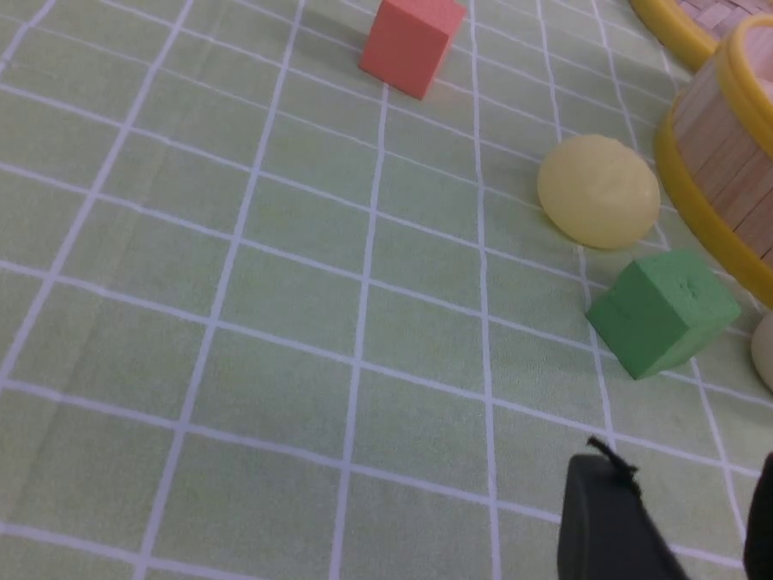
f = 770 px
[INFO] grip width for the yellow bun at pixel <595, 181>: 0.054 m
[INFO] direct distance the green cube at pixel <668, 307>–the yellow bun at pixel <595, 181>: 0.072 m
[INFO] the green cube width across: 0.048 m
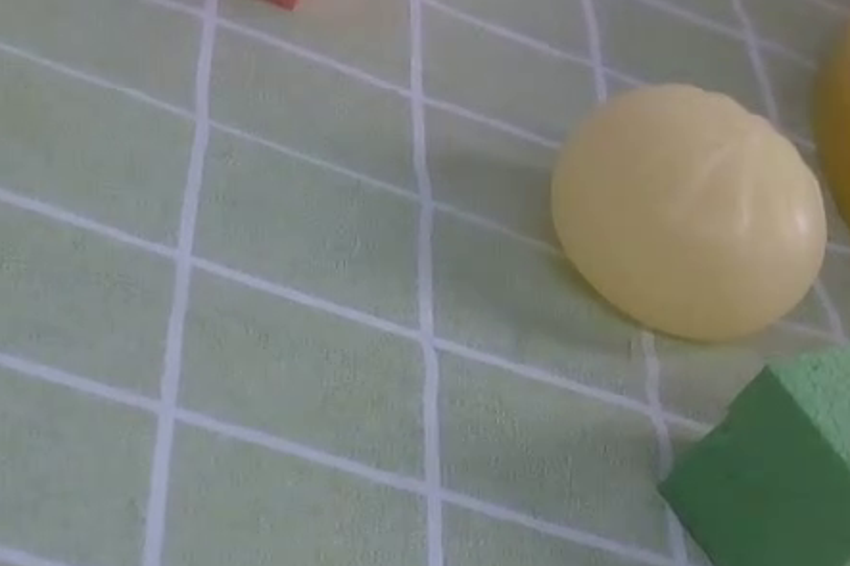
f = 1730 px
[INFO] direct distance the yellow bun at pixel <684, 187>–the green cube at pixel <837, 474>: 0.072 m
